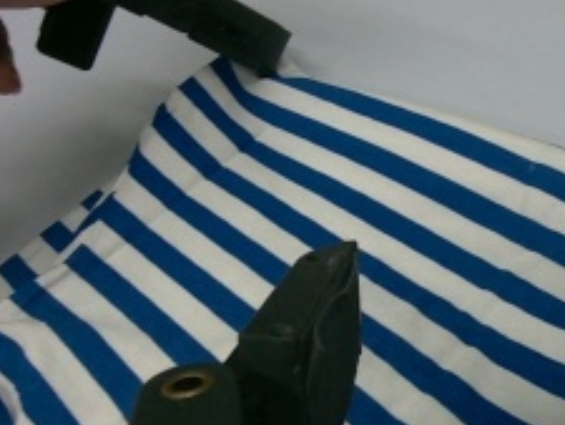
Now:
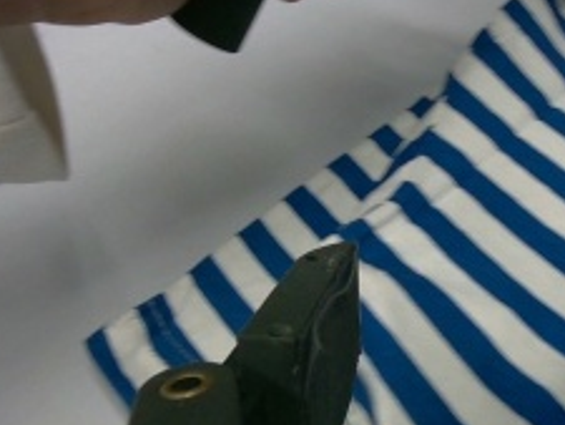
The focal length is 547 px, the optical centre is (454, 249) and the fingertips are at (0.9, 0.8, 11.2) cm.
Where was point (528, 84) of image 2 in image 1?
[201, 149]
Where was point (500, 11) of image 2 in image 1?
[177, 89]
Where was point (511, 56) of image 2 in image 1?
[186, 127]
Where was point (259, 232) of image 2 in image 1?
out of view
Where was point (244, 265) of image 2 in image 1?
out of view
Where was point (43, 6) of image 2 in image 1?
out of view
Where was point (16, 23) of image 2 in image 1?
out of view
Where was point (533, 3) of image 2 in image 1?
[209, 82]
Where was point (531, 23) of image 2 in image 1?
[206, 98]
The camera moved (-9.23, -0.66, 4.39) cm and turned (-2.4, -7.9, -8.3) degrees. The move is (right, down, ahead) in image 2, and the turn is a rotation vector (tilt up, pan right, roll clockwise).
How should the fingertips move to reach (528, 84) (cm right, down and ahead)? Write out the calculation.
Same point in image 1: (201, 149)
Lens distortion: small
Without the rotation = (201, 149) rotated by (2.4, 7.9, 8.3) degrees = (303, 102)
Shift in x = 303 − 528 = -225 px
Pixels from centre = 303 − 454 = -151 px
Depth = (focal length × move right − pixels from centre × move ahead) / shift = (547 × (-9.23) − (-151) × 4.39) / (-225) = (-5048.81 − (-662.89)) / (-225) = -4385.92 / (-225) = 19.5 cm
Right of the camera = (x − centre x) × depth / focal length = (528 − 454) × 19.5 / 547 = 2.6 cm
Down from the camera = (y − centre y) × depth / focal length = (84 − 249) × 19.5 / 547 = -5.9 cm
Offset = (right, down, depth) − fingertips = (2.6, -5.9, 19.5) − (0.9, 0.8, 11.2) = (1.7, -6.7, 8.3) cm
Is that point where the fingertips would close? no
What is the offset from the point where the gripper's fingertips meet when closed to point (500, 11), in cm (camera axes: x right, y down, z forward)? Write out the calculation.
Same point in image 1: (177, 89)
Lens distortion: small
Without the rotation = (177, 89) rotated by (2.4, 7.9, 8.3) degrees = (289, 42)
Shift in x = 289 − 500 = -211 px
Pixels from centre = 289 − 454 = -165 px
Depth = (focal length × move right − pixels from centre × move ahead) / shift = (547 × (-9.23) − (-165) × 4.39) / (-211) = (-5048.81 − (-724.35)) / (-211) = -4324.46 / (-211) = 20.5 cm
Right of the camera = (x − centre x) × depth / focal length = (500 − 454) × 20.5 / 547 = 1.7 cm
Down from the camera = (y − centre y) × depth / focal length = (11 − 249) × 20.5 / 547 = -8.9 cm
Offset = (right, down, depth) − fingertips = (1.7, -8.9, 20.5) − (0.9, 0.8, 11.2) = (0.8, -9.7, 9.3) cm
Is that point where the fingertips would close? no
